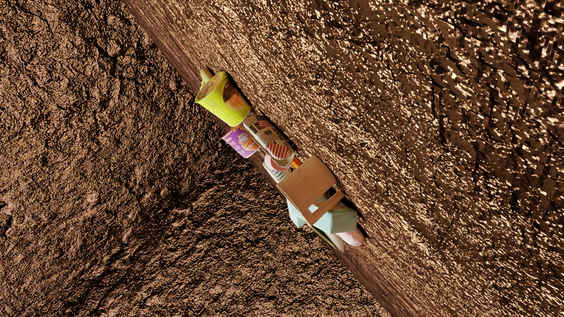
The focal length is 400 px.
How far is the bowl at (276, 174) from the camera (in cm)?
142.3
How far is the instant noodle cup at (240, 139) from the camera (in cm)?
124.2
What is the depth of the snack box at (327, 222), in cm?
97.4
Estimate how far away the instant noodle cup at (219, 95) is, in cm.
110.0
